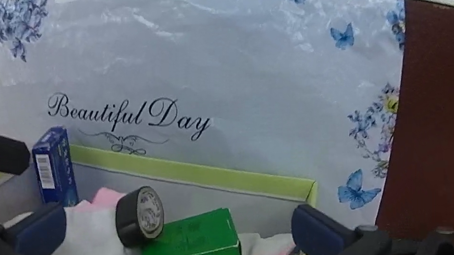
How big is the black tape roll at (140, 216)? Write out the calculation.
Physical span: about 3.7 cm
Edges: (127, 194), (151, 242)
Apparent span = sqrt((151 - 127)^2 + (242 - 194)^2) = 54 px
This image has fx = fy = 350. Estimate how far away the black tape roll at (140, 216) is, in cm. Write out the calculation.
Depth = focal length * physical span / apparent span = 350 * 3.7 / 54 = 24.0 cm
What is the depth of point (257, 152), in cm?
29.1
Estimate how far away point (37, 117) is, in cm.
36.7
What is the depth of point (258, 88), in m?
0.28
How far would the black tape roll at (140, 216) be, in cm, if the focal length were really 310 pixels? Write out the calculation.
Depth = focal length * physical span / apparent span = 310 * 3.7 / 54 = 21.2 cm
